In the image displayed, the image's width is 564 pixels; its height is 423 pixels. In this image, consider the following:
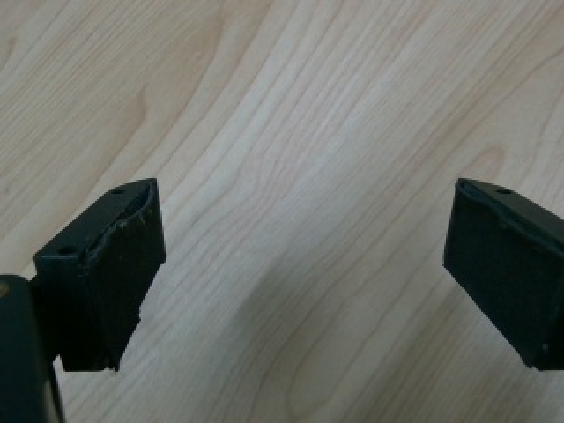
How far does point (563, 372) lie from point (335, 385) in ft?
0.19

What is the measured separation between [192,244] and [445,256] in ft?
0.27

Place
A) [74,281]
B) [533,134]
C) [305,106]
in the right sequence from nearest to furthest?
[74,281] → [533,134] → [305,106]

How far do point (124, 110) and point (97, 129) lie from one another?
0.01 meters

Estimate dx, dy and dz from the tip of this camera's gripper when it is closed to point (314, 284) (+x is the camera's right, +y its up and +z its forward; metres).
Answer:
(0.001, -0.017, 0.008)

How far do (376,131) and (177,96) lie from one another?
0.275ft

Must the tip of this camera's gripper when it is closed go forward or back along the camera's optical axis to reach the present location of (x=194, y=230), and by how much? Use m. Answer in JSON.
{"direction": "forward", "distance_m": 0.023}

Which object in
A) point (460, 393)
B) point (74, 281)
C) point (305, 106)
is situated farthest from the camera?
point (305, 106)

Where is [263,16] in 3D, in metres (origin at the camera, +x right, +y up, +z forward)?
(-0.008, 0.085, 0.165)

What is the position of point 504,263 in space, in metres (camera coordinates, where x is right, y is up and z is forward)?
(0.047, -0.011, 0.080)

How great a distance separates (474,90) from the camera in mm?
132

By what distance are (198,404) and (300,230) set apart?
0.06m

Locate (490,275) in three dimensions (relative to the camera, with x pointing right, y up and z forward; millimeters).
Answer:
(47, -14, 85)

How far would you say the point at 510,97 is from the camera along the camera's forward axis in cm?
12.9

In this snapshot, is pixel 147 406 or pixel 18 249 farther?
pixel 18 249

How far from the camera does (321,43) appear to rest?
153mm

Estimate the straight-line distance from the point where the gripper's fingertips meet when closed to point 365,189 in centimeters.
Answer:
2.8

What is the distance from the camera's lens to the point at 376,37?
0.15m

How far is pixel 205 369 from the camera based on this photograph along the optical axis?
0.387ft

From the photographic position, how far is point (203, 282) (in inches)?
5.05

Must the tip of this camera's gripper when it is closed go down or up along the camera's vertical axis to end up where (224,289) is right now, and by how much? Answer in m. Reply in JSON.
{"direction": "down", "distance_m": 0.019}

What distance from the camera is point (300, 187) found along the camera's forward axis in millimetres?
133

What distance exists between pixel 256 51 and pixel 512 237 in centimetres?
12.3

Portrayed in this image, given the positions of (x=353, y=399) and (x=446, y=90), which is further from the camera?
(x=446, y=90)

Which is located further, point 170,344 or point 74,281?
point 170,344

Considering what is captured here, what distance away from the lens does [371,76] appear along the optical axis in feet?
0.47

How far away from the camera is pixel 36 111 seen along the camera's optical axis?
175 mm
